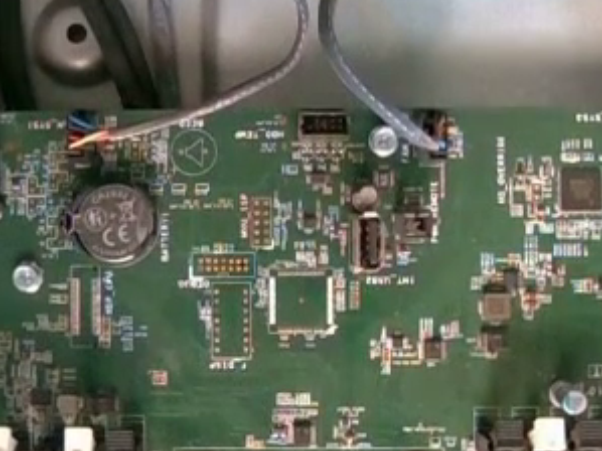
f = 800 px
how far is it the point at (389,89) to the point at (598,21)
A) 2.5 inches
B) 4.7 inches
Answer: A)
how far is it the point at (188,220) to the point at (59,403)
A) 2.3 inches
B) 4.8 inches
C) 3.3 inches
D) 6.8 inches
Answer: A)
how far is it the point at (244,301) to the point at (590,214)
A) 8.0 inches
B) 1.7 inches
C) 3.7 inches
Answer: C)
